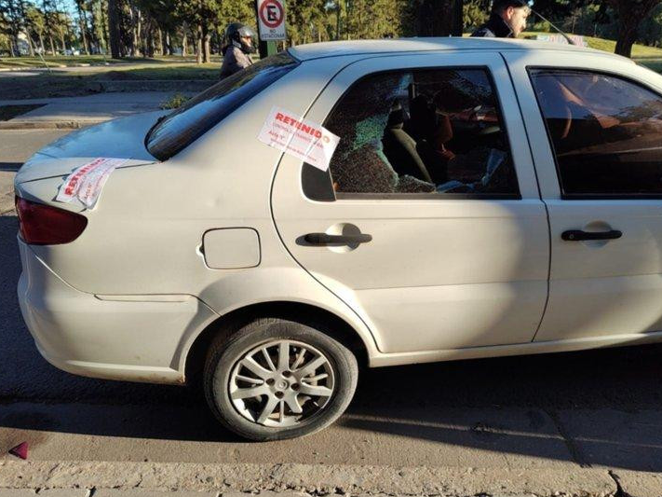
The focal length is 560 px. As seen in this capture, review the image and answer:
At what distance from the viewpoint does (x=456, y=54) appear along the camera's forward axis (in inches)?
97.1

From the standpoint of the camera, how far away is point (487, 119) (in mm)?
2536

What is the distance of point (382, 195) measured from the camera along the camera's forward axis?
233 cm

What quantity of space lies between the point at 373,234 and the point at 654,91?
4.87 ft

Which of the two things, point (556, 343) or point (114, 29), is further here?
point (114, 29)

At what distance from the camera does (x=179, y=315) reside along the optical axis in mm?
2307

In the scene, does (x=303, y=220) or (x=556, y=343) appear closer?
(x=303, y=220)

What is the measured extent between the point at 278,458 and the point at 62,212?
4.54 ft

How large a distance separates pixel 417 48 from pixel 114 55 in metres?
50.4

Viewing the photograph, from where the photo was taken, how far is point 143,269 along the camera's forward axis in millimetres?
2248

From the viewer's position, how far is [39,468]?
7.67ft

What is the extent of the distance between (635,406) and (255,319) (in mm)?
1998

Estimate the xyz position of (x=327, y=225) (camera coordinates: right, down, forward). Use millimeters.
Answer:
(-15, -95, 2270)

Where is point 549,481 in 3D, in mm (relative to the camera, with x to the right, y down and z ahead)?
(872, 926, 2218)

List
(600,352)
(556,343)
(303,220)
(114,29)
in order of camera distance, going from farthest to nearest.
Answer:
(114,29) → (600,352) → (556,343) → (303,220)

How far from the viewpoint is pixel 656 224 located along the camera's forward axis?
2.45 meters

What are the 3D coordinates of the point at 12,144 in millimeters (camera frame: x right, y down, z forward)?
(-5508, -1793, 9809)

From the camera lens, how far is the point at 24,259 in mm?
2381

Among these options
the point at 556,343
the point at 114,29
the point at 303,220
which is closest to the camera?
the point at 303,220

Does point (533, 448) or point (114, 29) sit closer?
point (533, 448)

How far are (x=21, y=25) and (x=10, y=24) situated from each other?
230 cm

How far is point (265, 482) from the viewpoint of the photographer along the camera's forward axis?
225 cm

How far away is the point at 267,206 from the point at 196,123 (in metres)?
0.60
